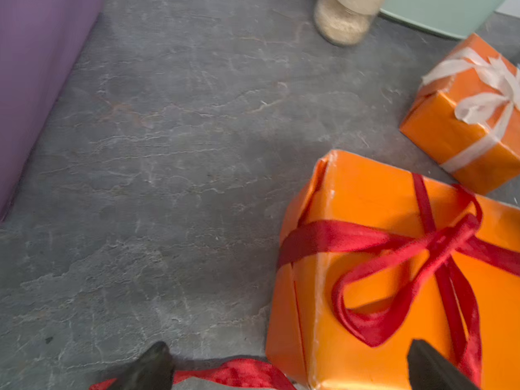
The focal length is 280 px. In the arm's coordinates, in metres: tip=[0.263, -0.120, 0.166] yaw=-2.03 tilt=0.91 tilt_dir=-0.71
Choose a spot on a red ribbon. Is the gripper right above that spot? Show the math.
Red ribbon: at (237, 373)
Where the gripper would land: (231, 334)
Error right in the picture ~ 0.007 m
Error up in the picture ~ -0.027 m
Picture right, in the arm's axes = (cos(yaw), sin(yaw)) = (cos(-2.03), sin(-2.03)) = (-0.443, -0.896)
Picture up, in the arm's axes = (-sin(yaw), cos(yaw)) = (0.896, -0.443)
Move = error right * picture right + error up * picture up = 0.007 * (-0.443, -0.896) + (-0.027) * (0.896, -0.443) = (-0.027, 0.006) m
New position = tip + move = (0.263, -0.120) + (-0.027, 0.006) = (0.236, -0.114) m
Distance to move = sqrt((-0.027)**2 + 0.006**2) = 0.028 m
Lined up (within 0.02 m)? 0.028 >= 0.02, so no
